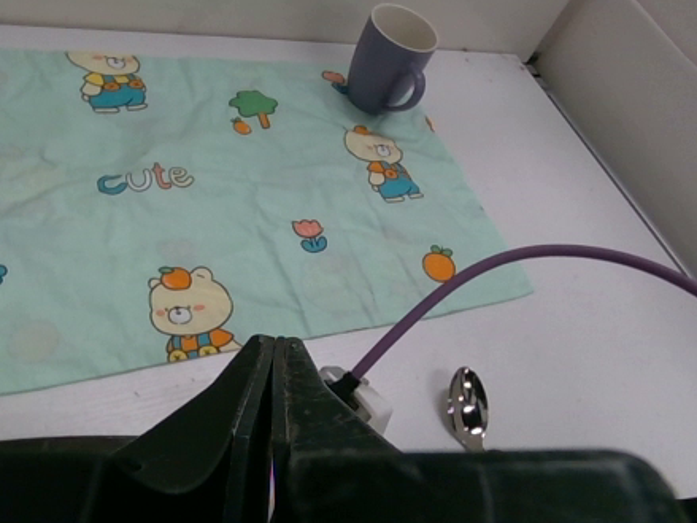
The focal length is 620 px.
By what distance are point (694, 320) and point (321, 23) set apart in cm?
56.9

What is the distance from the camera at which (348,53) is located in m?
0.803

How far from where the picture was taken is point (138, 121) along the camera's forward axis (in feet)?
1.939

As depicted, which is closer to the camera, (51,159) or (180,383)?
(180,383)

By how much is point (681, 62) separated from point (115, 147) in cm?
71.7

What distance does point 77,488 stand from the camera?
1.27 inches

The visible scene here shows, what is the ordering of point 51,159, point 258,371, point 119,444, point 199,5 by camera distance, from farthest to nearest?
point 199,5 → point 51,159 → point 119,444 → point 258,371

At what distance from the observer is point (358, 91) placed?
0.723 metres

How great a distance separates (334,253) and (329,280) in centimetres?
3.2

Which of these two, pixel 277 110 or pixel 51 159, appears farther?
pixel 277 110

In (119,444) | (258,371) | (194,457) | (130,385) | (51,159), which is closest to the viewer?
(194,457)

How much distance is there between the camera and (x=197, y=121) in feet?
2.039

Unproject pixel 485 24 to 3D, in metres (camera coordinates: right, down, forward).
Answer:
(0.191, -0.334, 0.903)

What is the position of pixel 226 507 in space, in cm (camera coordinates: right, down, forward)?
(-1.4, 2.8, 6.9)

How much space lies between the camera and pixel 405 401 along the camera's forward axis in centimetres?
52.6

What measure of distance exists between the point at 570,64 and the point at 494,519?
1.047 meters

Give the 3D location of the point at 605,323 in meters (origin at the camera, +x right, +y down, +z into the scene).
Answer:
(0.275, 0.067, 0.688)

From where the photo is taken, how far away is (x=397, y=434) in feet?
1.655

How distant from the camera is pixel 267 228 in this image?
0.574m

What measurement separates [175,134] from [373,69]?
0.770 ft

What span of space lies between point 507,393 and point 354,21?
1.633 feet

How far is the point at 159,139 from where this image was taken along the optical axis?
1.925ft

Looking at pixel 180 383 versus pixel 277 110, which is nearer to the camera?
pixel 180 383
